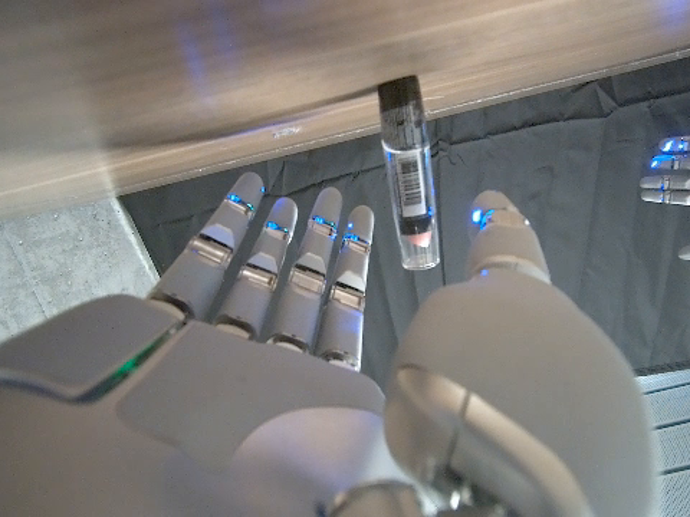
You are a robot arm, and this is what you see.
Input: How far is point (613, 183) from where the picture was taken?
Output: 810 millimeters.
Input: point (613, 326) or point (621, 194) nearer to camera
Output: Point (621, 194).
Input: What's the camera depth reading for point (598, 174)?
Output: 800 millimeters.
